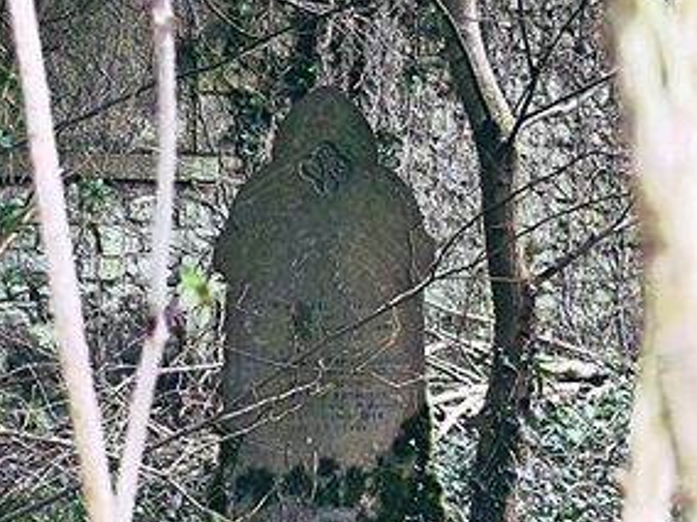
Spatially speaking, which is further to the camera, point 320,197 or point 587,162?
point 587,162

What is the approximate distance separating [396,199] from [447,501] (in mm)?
1109

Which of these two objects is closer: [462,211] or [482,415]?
[482,415]

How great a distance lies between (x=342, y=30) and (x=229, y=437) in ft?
9.08

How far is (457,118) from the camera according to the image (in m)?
6.88

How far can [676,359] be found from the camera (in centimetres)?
33

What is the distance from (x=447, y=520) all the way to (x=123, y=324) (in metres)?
2.05

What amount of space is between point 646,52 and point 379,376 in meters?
3.93

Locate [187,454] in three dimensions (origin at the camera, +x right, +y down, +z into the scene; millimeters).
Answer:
(-450, 542, 4223)

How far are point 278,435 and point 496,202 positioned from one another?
0.95 meters

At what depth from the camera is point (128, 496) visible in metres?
0.55

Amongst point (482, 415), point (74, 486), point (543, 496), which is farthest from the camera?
point (543, 496)

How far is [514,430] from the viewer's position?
3.85 metres

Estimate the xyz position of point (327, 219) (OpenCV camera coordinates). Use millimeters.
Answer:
(-58, -115, 4267)

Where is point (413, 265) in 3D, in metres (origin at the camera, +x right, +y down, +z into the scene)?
(0.18, 0.01, 4.28)

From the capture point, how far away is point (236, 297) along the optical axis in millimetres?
4255

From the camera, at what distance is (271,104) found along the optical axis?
643 centimetres

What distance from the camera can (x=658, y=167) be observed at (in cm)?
33

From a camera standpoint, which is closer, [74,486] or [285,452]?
[74,486]

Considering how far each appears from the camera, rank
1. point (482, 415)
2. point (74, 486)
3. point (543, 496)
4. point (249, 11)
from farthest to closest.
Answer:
1. point (249, 11)
2. point (543, 496)
3. point (482, 415)
4. point (74, 486)

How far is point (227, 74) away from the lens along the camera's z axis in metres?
6.35

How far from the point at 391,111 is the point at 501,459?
3.05 m

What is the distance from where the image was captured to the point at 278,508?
13.8 feet
